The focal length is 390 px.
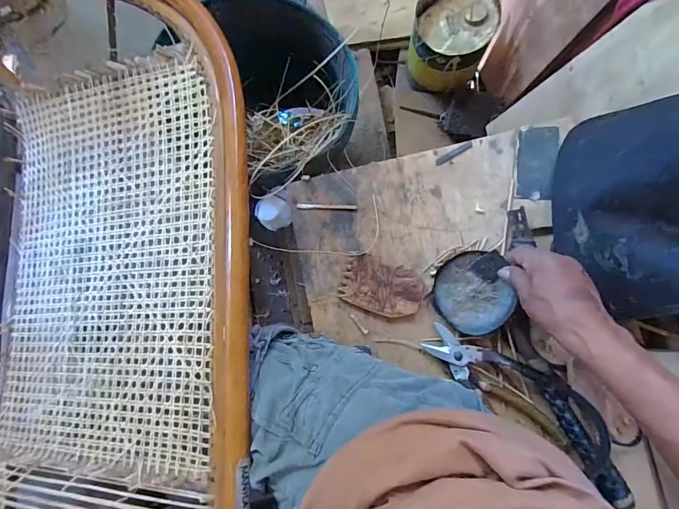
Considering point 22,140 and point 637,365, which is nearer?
point 637,365

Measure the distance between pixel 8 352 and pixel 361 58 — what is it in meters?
0.859

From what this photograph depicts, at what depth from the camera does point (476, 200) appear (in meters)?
0.519

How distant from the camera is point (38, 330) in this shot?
0.543m

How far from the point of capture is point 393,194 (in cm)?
52.5

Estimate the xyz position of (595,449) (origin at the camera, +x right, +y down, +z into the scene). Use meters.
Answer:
(0.284, 0.217, 0.435)

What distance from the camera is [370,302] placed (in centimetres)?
50.0

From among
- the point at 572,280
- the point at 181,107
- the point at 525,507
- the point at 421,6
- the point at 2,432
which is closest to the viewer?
the point at 525,507

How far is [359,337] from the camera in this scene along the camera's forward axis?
0.503 m

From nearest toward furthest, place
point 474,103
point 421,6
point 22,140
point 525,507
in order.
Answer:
point 525,507, point 22,140, point 421,6, point 474,103

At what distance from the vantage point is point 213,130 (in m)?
0.478

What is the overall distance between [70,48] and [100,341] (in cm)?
84.7

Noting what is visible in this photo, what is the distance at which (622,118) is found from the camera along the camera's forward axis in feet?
1.430

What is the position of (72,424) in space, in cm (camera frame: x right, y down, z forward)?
(-33.6, 21.3, 49.2)

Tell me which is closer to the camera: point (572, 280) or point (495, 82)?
point (572, 280)

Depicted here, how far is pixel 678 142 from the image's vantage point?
0.343 meters

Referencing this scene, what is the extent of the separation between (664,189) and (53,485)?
73.5 cm

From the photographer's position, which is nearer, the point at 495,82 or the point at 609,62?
the point at 609,62

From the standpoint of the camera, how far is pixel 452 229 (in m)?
0.515

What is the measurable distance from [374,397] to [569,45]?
712 mm

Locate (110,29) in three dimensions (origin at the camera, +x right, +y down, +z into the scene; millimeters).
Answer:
(-563, -555, 965)

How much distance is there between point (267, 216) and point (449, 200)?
26.0 centimetres

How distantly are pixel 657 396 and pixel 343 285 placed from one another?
0.325 metres
